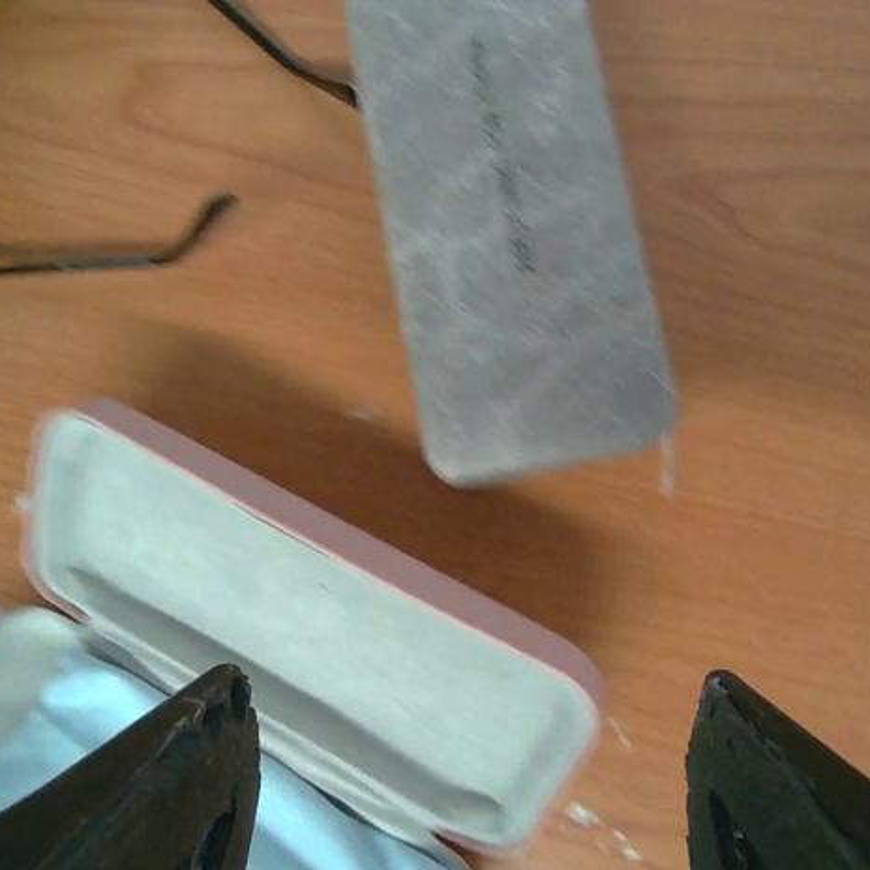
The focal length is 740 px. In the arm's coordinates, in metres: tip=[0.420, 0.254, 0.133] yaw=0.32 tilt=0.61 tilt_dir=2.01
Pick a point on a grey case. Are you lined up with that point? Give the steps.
Grey case: at (531, 327)
Where the gripper would land, going straight down: (505, 623)
Offset right in the picture ≈ 0.008 m
Offset up in the picture ≈ 0.074 m
Picture right, in the arm's axes = (cos(yaw), sin(yaw)) = (cos(0.32), sin(0.32)) = (0.949, 0.315)
Picture up, in the arm's axes = (-sin(yaw), cos(yaw)) = (-0.315, 0.949)
Move = offset right * picture right + offset up * picture up = 0.008 * (0.949, 0.315) + 0.074 * (-0.315, 0.949) = (-0.016, 0.073) m
Goal = tip + move = (0.420, 0.254) + (-0.016, 0.073) = (0.404, 0.327) m
Length of the move = sqrt((-0.016)^2 + 0.073^2) = 0.075 m
Lined up (within 0.02 m)? 0.075 >= 0.02, so no
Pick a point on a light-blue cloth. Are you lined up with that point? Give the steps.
Light-blue cloth: at (315, 852)
Where the gripper would land, going straight down: (505, 623)
Offset right in the picture ≈ -0.054 m
Offset up in the picture ≈ -0.063 m
Picture right, in the arm's axes = (cos(yaw), sin(yaw)) = (cos(0.32), sin(0.32)) = (0.949, 0.315)
Picture up, in the arm's axes = (-sin(yaw), cos(yaw)) = (-0.315, 0.949)
Move = offset right * picture right + offset up * picture up = -0.054 * (0.949, 0.315) + (-0.063) * (-0.315, 0.949) = (-0.031, -0.077) m
Goal = tip + move = (0.420, 0.254) + (-0.031, -0.077) = (0.389, 0.177) m
Length of the move = sqrt((-0.031)^2 + (-0.077)^2) = 0.083 m
Lined up (within 0.02 m)? 0.083 >= 0.02, so no
